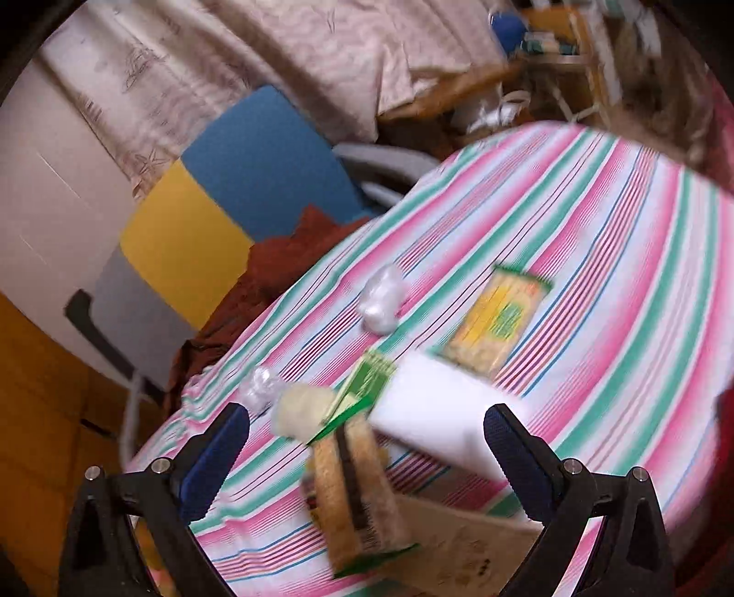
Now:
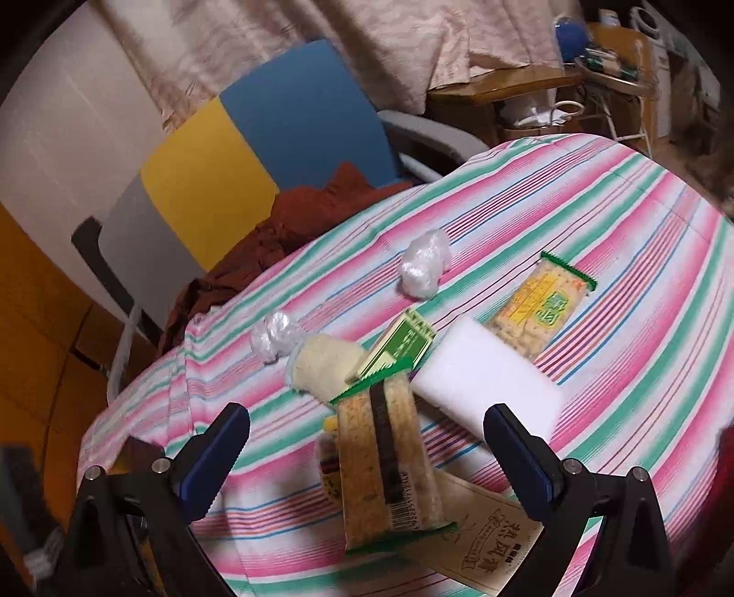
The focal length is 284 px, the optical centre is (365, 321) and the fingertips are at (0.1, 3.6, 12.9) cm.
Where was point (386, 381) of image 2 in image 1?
[347, 422]
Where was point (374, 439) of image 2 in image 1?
[340, 475]
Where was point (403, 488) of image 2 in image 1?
[367, 516]
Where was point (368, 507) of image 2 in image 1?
[341, 535]
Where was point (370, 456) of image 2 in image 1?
[339, 490]
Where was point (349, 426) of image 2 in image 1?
[321, 465]
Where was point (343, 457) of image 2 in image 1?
[318, 492]
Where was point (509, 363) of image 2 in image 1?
[462, 387]
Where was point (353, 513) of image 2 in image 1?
[331, 541]
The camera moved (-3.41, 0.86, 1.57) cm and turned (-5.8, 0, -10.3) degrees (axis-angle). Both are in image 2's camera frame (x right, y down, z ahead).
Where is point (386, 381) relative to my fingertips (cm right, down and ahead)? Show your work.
Same point in image 1: (347, 422)
Lens distortion: small
With the camera's turn undone = (347, 422) rotated by (5.8, 0, 10.3) degrees = (333, 386)
Parallax in x = 333 - 386 = -53 px
Pixels from centre = 333 - 365 = -32 px
Depth = (focal length · move right - pixels from centre · move ahead) / parallax = (284 · (-3.41) - (-32) · 1.57) / (-53) = (-968.44 - (-50.24)) / (-53) = -918.2 / (-53) = 17.3 cm
Right of the camera = (x - centre x) · depth / focal length = (386 - 365) · 17.3 / 284 = 1.3 cm
Down from the camera = (y - centre y) · depth / focal length = (381 - 321) · 17.3 / 284 = 3.7 cm
Offset = (right, down, depth) - fingertips = (1.3, 3.7, 17.3) - (0.1, 3.6, 12.9) = (1.2, 0.1, 4.4) cm
Between the fingers? no
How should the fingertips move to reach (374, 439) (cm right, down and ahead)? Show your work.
Same point in image 1: (340, 475)
Lens distortion: too large to triangulate
Depth ≈ 14.3 cm
Right of the camera ≈ 0.4 cm
Down from the camera ≈ 6.3 cm
Offset = (right, down, depth) - fingertips = (0.4, 6.3, 14.3) - (0.1, 3.6, 12.9) = (0.3, 2.7, 1.4) cm
Between the fingers? no
